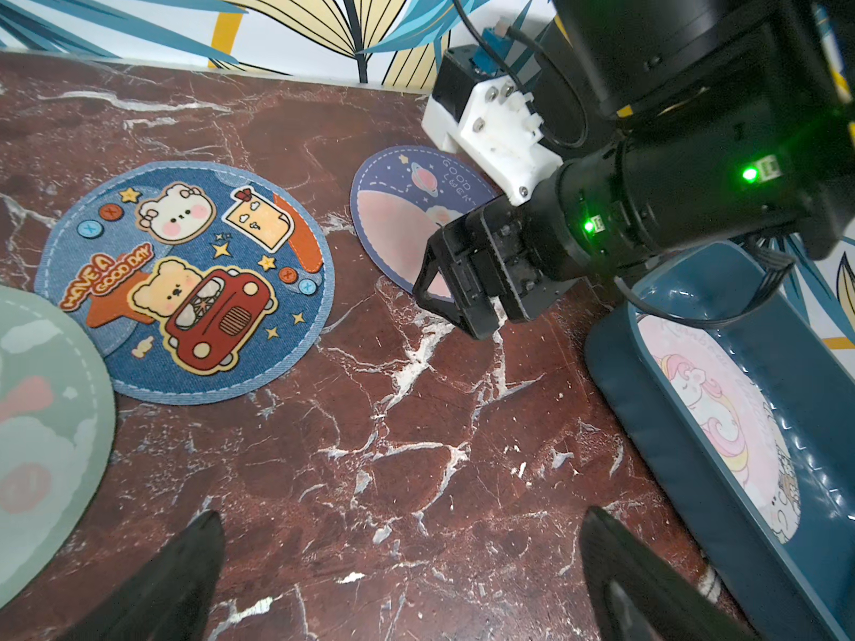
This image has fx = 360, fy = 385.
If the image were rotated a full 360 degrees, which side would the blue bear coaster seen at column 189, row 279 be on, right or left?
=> left
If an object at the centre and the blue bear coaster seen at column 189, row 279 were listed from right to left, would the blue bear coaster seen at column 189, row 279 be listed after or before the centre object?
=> after
